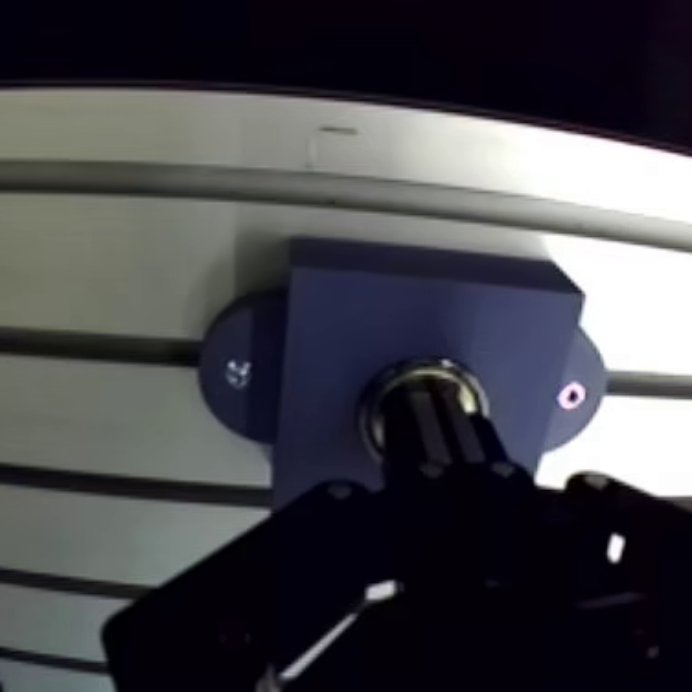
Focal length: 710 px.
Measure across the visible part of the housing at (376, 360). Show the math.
True size ≈ 10.3 cm
Opposite edges: (201, 385), (584, 331)
Size in the image = √((584 − 201)² + (385 − 331)²) = 387 px
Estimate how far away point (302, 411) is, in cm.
18.0
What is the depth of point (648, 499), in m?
0.12
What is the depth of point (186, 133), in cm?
17.2
